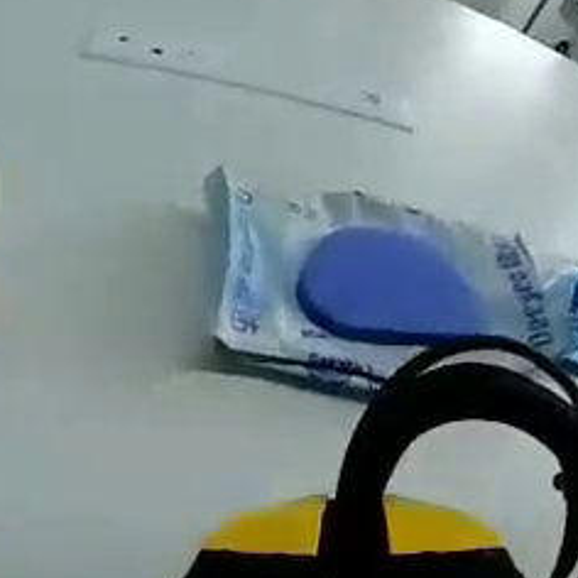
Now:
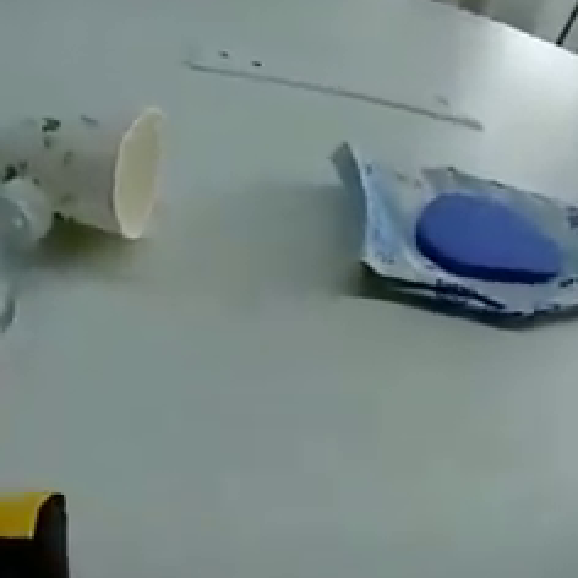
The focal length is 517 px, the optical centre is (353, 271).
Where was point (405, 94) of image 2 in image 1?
[328, 89]
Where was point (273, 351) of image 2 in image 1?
[97, 445]
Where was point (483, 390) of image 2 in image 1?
hidden
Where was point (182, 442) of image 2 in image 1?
out of view
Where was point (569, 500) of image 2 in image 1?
out of view
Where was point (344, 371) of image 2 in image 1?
[178, 473]
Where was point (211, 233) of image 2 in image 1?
[49, 283]
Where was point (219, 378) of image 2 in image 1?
[33, 478]
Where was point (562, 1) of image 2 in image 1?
out of view
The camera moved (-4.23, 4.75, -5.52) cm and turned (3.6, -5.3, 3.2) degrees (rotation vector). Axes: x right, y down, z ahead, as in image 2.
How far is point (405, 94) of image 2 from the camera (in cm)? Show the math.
Match in image 1: (328, 89)
Lens distortion: too large to triangulate
Depth by eye ≈ 50.4 cm
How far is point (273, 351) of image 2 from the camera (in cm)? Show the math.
Match in image 1: (97, 445)
Lens distortion: too large to triangulate
Depth by eye ≈ 23.5 cm
